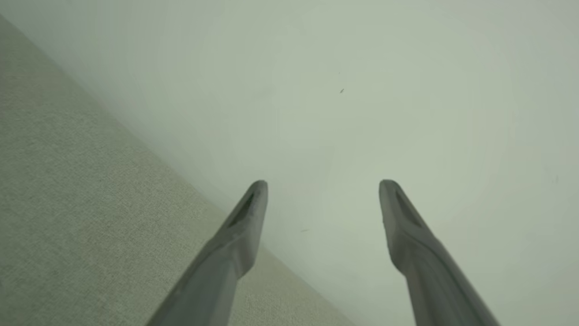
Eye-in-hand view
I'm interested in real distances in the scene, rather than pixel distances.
Point (17, 93) from point (397, 112), distance? -> about 486 mm
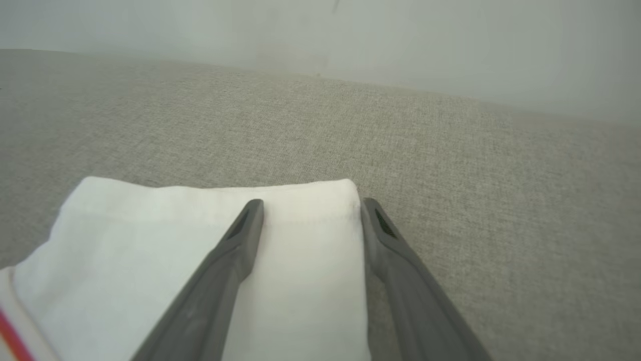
Point (591, 317) from point (597, 192), distance? -> about 63 mm
